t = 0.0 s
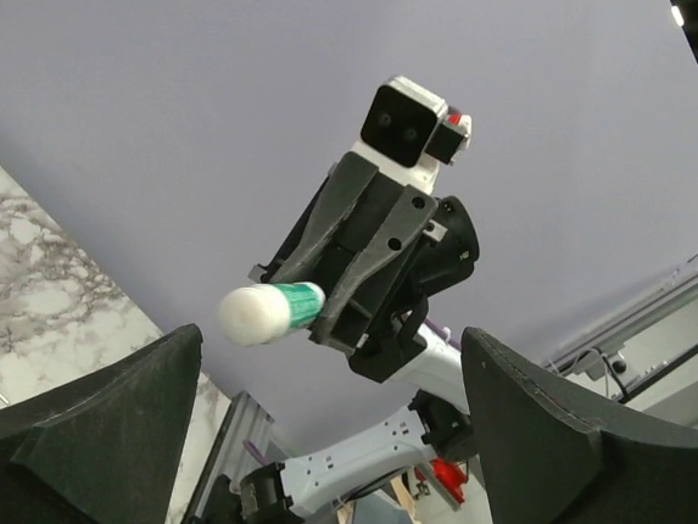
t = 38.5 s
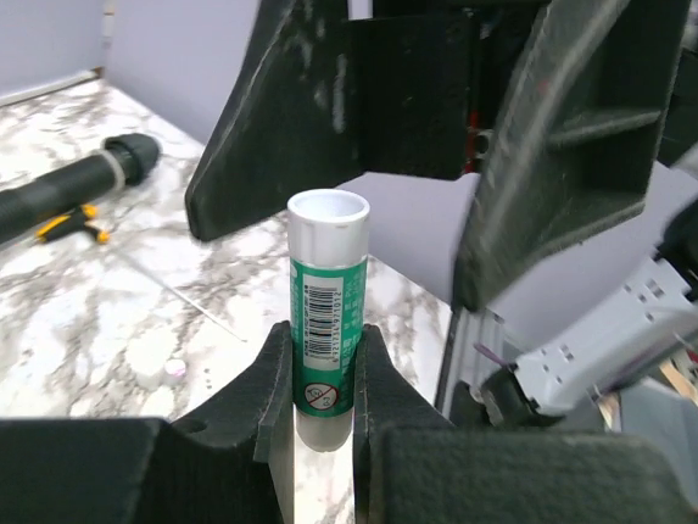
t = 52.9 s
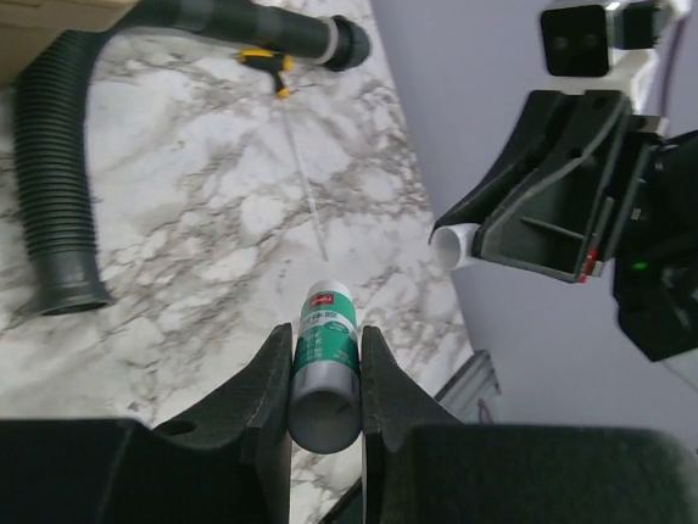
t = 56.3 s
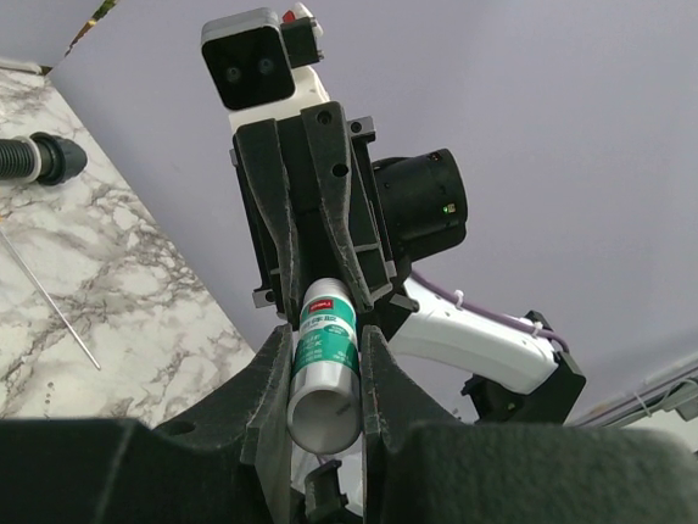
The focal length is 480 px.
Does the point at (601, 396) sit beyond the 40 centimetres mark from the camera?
yes
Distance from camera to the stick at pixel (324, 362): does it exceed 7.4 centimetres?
yes
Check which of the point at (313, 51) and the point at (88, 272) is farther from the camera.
the point at (88, 272)
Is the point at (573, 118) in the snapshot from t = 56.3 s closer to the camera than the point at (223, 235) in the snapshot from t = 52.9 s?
no
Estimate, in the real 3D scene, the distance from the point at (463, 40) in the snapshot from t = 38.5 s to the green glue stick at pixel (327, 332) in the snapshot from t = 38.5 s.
about 9 centimetres
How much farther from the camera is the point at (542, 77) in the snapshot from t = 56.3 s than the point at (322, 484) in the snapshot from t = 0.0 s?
13 centimetres
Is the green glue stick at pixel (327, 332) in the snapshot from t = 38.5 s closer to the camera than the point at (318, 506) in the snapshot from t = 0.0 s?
yes
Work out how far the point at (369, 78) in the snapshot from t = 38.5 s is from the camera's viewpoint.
about 16 centimetres
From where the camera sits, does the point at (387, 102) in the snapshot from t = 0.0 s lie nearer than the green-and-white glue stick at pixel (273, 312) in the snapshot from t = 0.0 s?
no
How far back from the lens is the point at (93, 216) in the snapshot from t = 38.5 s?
about 58 centimetres
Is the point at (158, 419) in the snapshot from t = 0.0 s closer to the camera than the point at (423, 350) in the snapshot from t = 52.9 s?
yes
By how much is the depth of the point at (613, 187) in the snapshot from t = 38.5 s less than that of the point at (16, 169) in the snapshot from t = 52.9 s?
20 centimetres
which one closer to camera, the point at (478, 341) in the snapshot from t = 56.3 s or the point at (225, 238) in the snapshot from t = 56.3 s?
the point at (478, 341) in the snapshot from t = 56.3 s
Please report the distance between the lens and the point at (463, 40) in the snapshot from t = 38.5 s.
about 14 centimetres
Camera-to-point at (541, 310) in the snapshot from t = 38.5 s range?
about 84 centimetres
